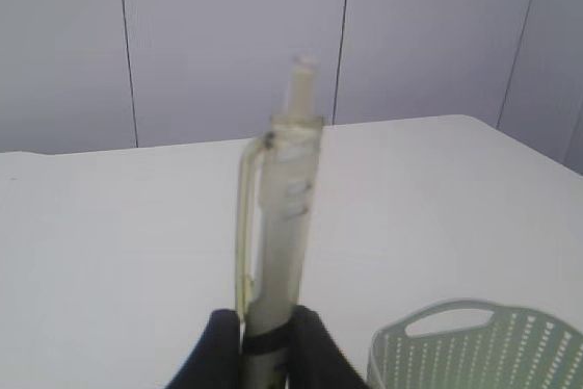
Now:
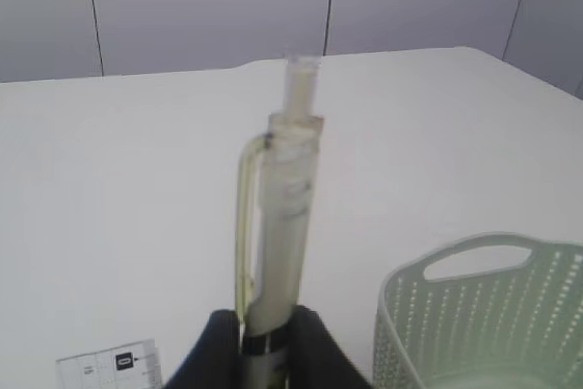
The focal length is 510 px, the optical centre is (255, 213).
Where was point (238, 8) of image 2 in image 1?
[256, 84]
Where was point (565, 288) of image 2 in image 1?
[523, 343]
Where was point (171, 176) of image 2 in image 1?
[201, 239]
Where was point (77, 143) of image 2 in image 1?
[119, 209]
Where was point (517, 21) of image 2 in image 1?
[509, 91]
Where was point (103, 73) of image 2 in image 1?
[137, 144]
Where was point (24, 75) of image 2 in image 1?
[68, 143]
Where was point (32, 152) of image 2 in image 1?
[82, 218]
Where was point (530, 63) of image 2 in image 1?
[523, 129]
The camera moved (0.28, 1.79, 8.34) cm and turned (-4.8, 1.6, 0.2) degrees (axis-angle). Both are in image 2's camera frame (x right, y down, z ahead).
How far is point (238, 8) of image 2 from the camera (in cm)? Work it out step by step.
Same point in image 1: (256, 84)
Lens distortion: small
Without the rotation = (256, 84) rotated by (4.8, -1.6, -0.2) degrees = (241, 37)
Disparity in y = 37 - 8 = 29 px
Pixels from centre = 37 - 213 = -176 px
Depth = (focal length * move down - pixels from centre * move ahead) / disparity = (510 * 1.79 - (-176) * 8.34) / 29 = (912.9 - (-1467.84)) / 29 = 2380.74 / 29 = 82.1 cm
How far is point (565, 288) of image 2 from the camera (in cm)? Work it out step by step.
Same point in image 1: (523, 343)
Lens distortion: small
Without the rotation = (523, 343) rotated by (4.8, -1.6, -0.2) degrees = (501, 296)
Disparity in x = 501 - 565 = -64 px
Pixels from centre = 501 - 255 = 246 px
Depth = (focal length * move right - pixels from centre * move ahead) / disparity = (510 * 0.28 - 246 * 8.34) / (-64) = (142.8 - 2051.64) / (-64) = -1908.84 / (-64) = 29.8 cm
